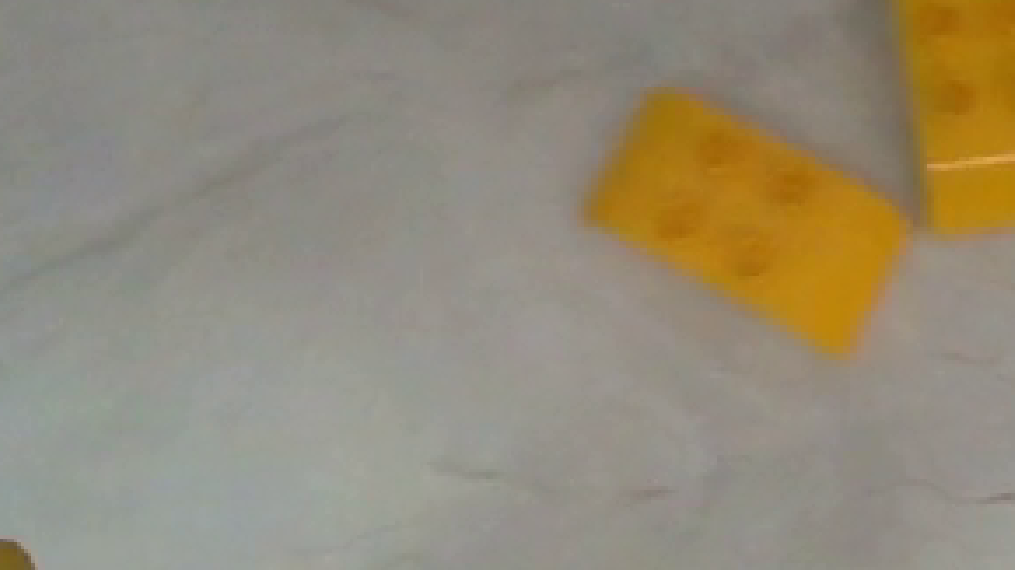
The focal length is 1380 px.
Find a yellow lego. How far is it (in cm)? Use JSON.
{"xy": [796, 243], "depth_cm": 27.0}
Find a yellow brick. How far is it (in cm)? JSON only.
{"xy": [978, 15], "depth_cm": 27.9}
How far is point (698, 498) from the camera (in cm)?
27.6
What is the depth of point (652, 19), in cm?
30.5
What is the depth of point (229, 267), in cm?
29.7
